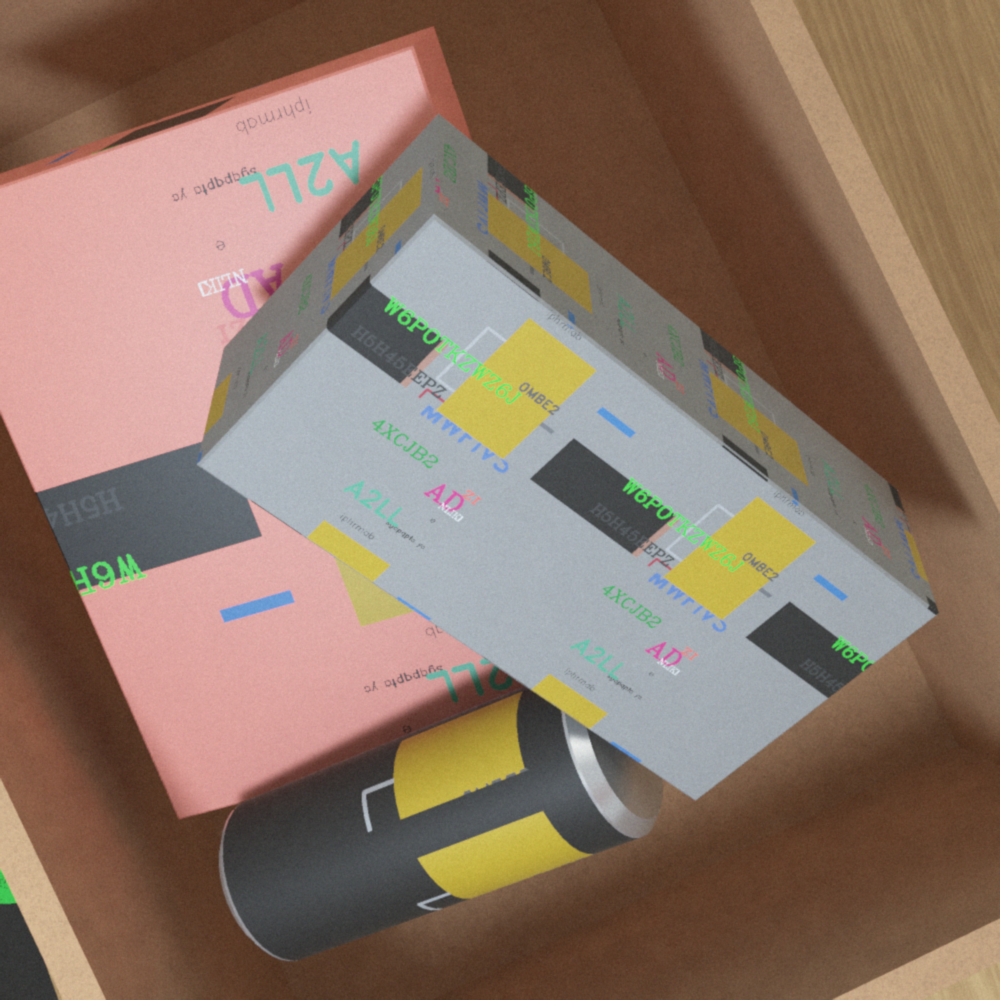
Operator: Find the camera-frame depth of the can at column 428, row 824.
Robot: 517 mm
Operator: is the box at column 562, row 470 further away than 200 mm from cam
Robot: Yes
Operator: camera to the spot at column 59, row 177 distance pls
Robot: 512 mm
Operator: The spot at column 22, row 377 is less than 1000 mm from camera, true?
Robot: Yes
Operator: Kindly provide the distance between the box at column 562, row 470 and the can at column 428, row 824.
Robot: 129 mm
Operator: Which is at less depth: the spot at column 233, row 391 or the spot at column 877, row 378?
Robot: The spot at column 233, row 391
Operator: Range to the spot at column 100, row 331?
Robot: 527 mm
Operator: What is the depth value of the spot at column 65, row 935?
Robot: 490 mm
